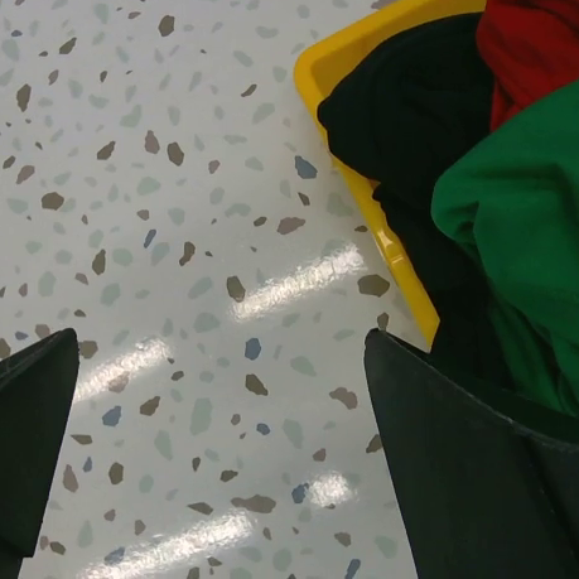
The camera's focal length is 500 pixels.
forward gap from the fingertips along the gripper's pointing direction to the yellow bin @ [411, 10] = 9.3 inches
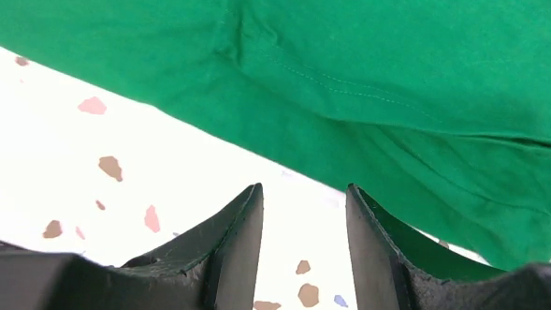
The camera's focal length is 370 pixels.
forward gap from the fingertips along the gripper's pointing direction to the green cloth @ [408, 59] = 2.8 inches
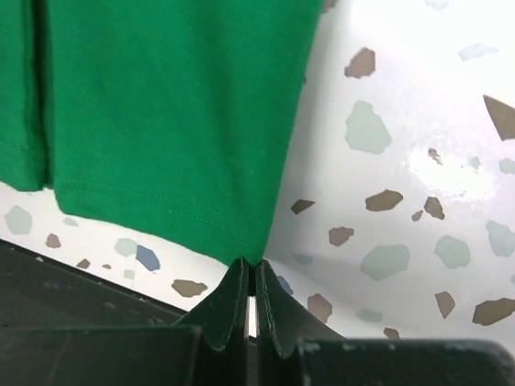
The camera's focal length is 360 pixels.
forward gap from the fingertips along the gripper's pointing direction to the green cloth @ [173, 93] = 1.7 inches
